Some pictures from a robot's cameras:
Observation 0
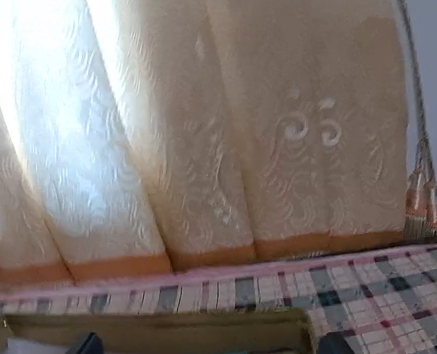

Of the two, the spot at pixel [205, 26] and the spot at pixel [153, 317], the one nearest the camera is the spot at pixel [153, 317].
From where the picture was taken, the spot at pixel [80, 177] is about 32.5 centimetres away.
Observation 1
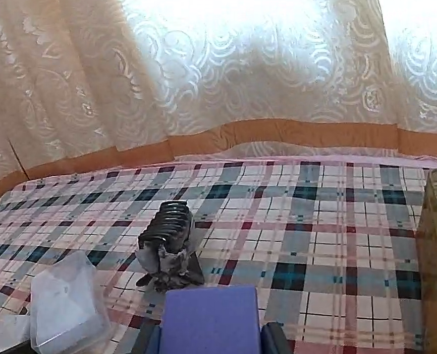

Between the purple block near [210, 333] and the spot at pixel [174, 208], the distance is 12.9 centimetres.
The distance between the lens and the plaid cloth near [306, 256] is 20.5 centimetres.
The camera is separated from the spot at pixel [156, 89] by 35.5 centimetres.
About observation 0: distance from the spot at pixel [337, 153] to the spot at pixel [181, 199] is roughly 18.2 centimetres
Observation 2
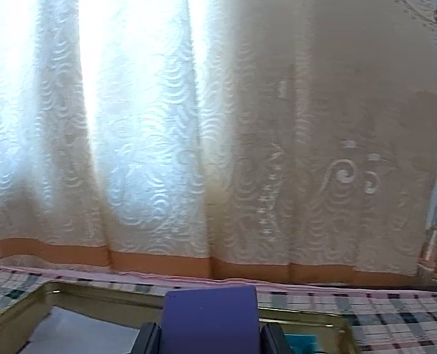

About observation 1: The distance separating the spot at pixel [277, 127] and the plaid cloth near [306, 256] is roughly 20.3 centimetres.
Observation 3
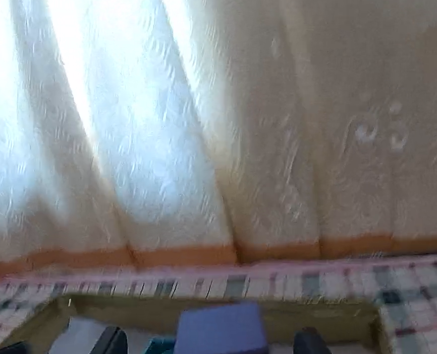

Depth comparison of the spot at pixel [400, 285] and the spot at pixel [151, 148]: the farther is the spot at pixel [151, 148].
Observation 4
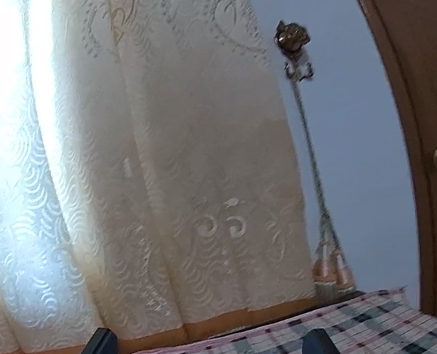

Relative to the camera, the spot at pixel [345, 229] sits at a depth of 52.2 centimetres.
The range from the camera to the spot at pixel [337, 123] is 54.8 centimetres.
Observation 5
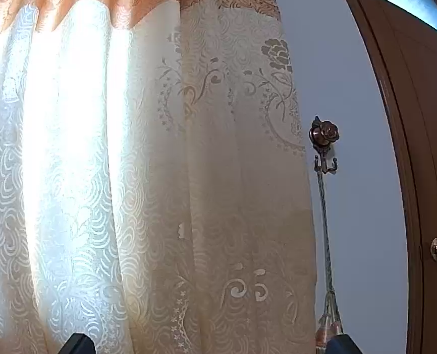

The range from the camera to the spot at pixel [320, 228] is 59.3 centimetres.
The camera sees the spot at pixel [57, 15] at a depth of 56.0 centimetres.
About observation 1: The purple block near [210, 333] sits 10.2 centimetres from the camera.
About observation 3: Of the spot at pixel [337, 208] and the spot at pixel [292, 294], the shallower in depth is the spot at pixel [292, 294].
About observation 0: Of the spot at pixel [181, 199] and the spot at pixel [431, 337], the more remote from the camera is the spot at pixel [181, 199].
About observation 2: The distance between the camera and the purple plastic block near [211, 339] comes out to 9.9 centimetres.
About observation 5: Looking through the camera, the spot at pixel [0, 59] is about 46.0 centimetres away.
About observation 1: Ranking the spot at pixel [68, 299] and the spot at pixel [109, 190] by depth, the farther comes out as the spot at pixel [109, 190].
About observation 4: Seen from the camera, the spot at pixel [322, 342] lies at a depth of 8.7 centimetres.
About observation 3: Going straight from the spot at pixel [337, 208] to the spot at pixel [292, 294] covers 11.6 centimetres.
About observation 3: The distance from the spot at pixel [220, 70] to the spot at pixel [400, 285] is 30.0 centimetres.
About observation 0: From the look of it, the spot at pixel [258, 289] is 30.6 centimetres from the camera.
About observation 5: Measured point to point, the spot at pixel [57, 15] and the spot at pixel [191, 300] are 66.0 centimetres apart.
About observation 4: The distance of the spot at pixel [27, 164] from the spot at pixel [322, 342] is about 38.2 centimetres.
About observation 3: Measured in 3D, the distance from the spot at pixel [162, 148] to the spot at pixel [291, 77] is 16.1 centimetres.
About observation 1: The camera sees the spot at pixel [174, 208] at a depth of 22.3 centimetres.
